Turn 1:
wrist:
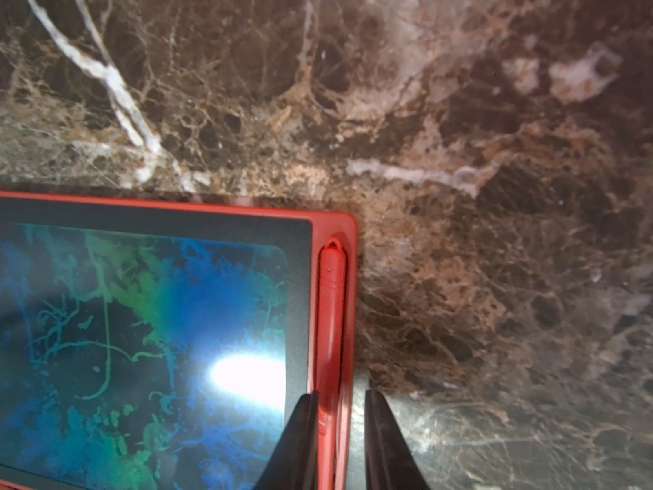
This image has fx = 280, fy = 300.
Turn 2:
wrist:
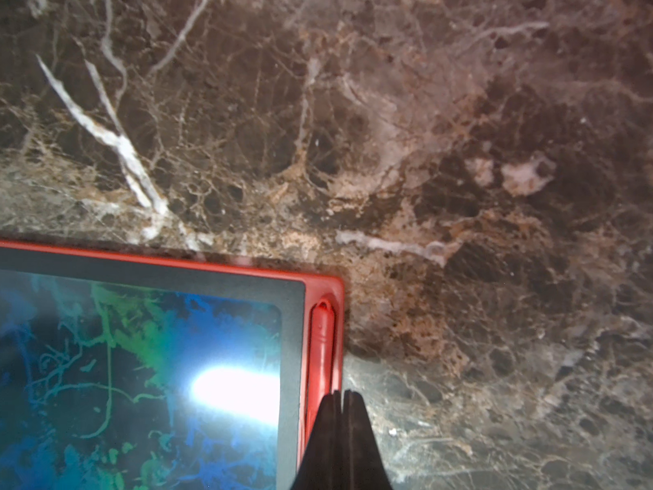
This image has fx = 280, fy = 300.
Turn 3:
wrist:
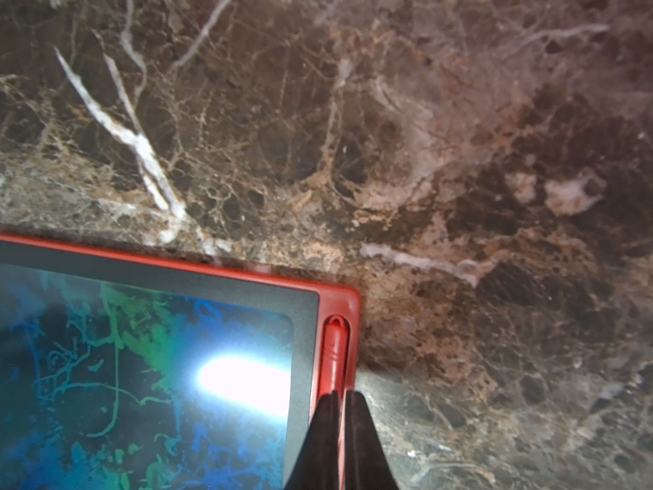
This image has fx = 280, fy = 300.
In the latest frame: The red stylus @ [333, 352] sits 1.7 cm from the gripper's fingertips.
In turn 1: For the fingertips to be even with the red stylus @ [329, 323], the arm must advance 1.2 cm.
